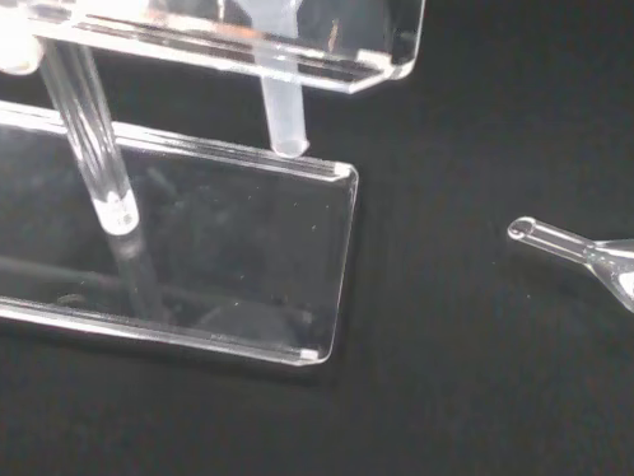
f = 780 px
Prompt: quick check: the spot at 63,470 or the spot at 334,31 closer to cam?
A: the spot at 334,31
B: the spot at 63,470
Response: A

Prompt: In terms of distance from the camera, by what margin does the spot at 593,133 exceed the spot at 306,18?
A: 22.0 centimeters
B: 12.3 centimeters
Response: A

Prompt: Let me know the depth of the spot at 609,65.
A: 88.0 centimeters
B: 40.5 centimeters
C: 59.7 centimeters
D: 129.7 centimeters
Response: B

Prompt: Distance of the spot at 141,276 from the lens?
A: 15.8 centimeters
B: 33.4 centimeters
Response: B

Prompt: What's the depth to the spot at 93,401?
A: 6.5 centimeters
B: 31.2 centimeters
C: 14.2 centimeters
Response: B

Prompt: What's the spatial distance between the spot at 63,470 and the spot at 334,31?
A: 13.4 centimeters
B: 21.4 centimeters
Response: B

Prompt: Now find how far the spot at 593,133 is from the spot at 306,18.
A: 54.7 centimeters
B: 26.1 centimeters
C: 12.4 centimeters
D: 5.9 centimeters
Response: B

